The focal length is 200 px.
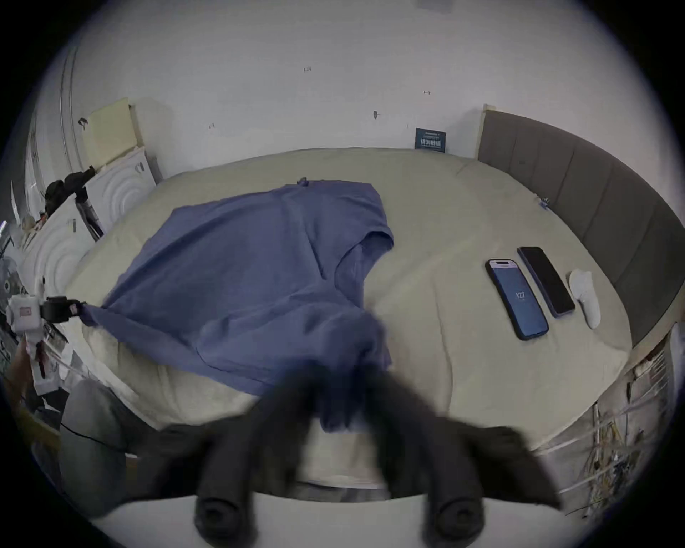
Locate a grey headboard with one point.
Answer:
(594, 193)

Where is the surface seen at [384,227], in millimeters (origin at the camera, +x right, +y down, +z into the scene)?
(73, -81, 340)

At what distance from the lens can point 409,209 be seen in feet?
1.330

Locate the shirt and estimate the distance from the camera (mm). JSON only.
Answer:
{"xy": [251, 266], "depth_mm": 283}

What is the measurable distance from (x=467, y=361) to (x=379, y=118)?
1.135 meters

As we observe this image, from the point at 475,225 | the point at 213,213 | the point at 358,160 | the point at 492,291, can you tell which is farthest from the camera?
the point at 358,160

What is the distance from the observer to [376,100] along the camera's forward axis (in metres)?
0.781

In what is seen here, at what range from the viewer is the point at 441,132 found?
85.2 centimetres

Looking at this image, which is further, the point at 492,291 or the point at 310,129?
the point at 310,129

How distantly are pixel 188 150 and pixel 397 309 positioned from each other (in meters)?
1.591

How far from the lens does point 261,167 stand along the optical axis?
74.0 centimetres

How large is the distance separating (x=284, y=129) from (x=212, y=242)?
93.5cm

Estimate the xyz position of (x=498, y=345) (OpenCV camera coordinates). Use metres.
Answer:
(0.204, 0.093, 0.203)

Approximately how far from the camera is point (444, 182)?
52.1cm

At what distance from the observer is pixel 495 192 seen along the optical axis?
0.468m

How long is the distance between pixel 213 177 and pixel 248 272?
79.2 centimetres

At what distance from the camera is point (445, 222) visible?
0.372 metres

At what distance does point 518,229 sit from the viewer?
350 mm
